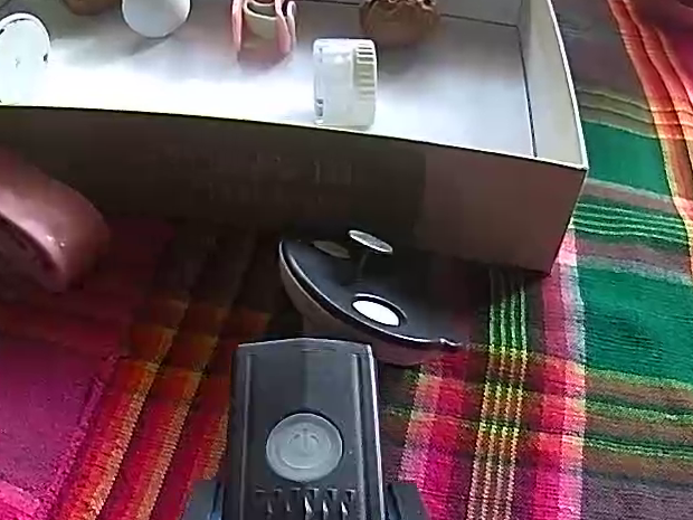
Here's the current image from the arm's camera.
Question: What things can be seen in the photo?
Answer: There is an open box with several small objects in it, a black and white object with round discs, a shiny pinkish object, a black device with a button, and a colourful cloth.

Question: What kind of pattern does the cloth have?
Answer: It has a plaid pattern of multicoloured crossing stripes.

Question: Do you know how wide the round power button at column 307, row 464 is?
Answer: approximately 1.3 cm

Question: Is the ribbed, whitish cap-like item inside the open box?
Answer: Yes, it is.

